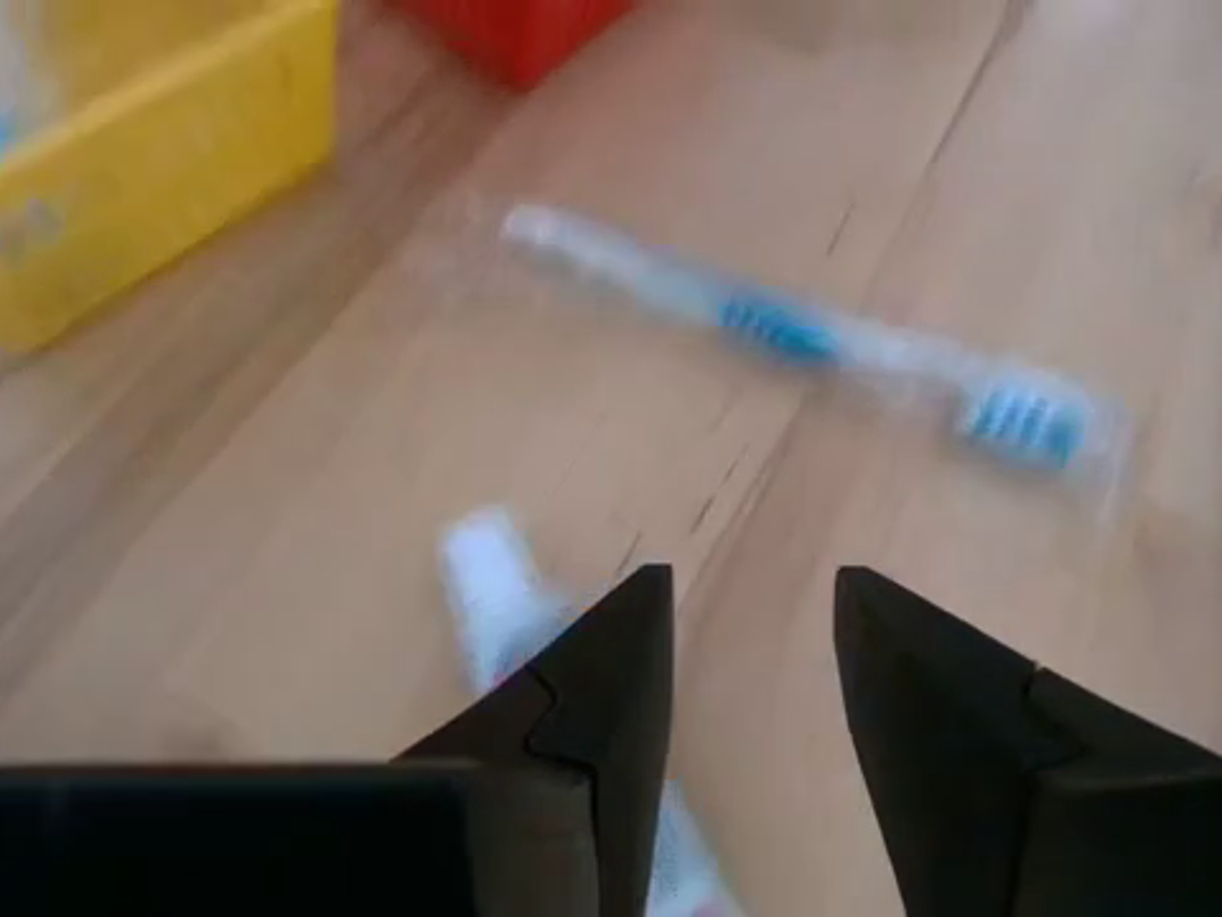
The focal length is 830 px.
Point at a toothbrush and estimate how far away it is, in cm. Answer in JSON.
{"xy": [1029, 419], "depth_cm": 21.1}
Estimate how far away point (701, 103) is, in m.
0.24
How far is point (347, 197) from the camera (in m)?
0.21
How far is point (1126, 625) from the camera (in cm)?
20.5
